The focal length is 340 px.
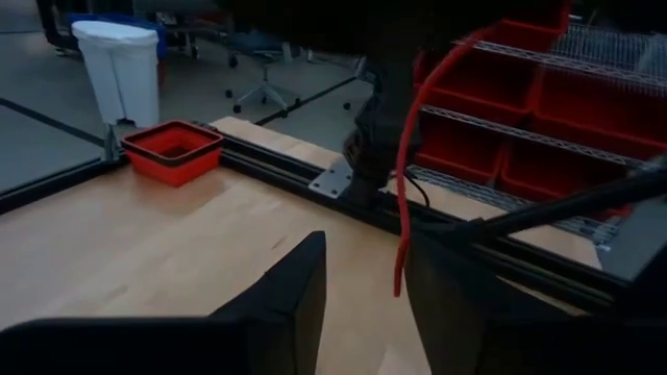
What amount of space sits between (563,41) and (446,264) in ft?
6.060

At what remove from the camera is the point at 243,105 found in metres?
3.017

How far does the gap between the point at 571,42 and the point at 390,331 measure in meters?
1.753

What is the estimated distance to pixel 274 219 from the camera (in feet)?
1.573

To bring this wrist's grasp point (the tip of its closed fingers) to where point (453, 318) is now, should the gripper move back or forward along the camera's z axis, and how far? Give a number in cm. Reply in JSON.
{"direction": "back", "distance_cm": 3.9}

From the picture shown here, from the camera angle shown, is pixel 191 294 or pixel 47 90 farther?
pixel 47 90

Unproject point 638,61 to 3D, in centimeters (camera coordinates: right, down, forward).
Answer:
(132.9, -56.4, 146.5)

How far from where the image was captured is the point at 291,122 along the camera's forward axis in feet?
9.424

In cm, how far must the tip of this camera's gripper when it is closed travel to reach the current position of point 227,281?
30.7

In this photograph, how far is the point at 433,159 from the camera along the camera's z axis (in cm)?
181.9

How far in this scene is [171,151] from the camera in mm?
574

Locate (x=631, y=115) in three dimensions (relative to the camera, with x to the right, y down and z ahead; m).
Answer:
(1.312, -0.334, 1.480)

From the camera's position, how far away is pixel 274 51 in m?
2.722

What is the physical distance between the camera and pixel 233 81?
3568mm

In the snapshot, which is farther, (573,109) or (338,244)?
(573,109)

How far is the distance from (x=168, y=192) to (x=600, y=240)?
1980mm

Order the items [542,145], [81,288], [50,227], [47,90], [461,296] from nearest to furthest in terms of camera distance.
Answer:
[461,296] → [81,288] → [50,227] → [542,145] → [47,90]

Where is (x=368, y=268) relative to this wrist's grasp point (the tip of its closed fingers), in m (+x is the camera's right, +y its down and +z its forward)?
(0.031, 0.079, 0.316)

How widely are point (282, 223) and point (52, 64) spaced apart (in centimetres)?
396.6

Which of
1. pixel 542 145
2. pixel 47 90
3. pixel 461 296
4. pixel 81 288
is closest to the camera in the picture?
pixel 461 296

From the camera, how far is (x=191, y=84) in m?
3.277

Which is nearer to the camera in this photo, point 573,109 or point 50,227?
point 50,227

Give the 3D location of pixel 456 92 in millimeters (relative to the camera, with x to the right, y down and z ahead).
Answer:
(624, -505, 1728)

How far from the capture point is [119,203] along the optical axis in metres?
0.455

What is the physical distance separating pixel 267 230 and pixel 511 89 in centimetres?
163.7

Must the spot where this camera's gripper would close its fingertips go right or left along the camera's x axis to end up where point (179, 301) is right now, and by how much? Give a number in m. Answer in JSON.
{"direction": "left", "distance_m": 0.170}

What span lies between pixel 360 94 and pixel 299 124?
49.00 inches
